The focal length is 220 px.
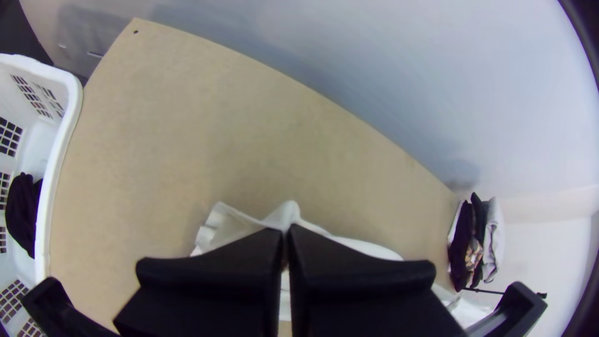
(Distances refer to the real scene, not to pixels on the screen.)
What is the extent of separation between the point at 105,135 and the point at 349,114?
37.0 centimetres

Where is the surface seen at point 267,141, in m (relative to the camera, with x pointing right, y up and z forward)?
(-0.022, 0.040, 0.279)

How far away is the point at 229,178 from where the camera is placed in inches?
9.90

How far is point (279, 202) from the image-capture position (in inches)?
10.91

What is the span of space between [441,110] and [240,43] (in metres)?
0.495

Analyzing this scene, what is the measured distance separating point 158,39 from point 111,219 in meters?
0.243

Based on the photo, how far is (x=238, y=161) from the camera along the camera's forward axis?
0.848ft

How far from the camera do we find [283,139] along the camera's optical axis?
0.950 feet

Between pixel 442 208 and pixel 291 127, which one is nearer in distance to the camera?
pixel 291 127

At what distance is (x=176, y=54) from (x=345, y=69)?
12.99 inches

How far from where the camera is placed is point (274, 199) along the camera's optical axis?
27.4 centimetres

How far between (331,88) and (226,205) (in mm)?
379

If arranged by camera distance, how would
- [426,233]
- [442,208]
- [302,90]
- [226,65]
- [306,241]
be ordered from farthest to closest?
[442,208] → [426,233] → [302,90] → [226,65] → [306,241]

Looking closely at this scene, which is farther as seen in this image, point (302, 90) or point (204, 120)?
point (302, 90)

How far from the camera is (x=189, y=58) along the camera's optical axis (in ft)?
0.786

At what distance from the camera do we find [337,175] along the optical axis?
0.326 m

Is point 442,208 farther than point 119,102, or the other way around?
point 442,208

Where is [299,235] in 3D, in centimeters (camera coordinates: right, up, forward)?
(0.6, -2.4, 8.1)

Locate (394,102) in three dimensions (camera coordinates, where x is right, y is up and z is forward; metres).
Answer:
(0.267, 0.171, 0.453)

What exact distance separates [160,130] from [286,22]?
29.0 cm

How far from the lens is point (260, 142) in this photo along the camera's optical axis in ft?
0.900

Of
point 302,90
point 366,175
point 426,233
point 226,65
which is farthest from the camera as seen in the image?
point 426,233

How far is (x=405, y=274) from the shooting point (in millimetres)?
38
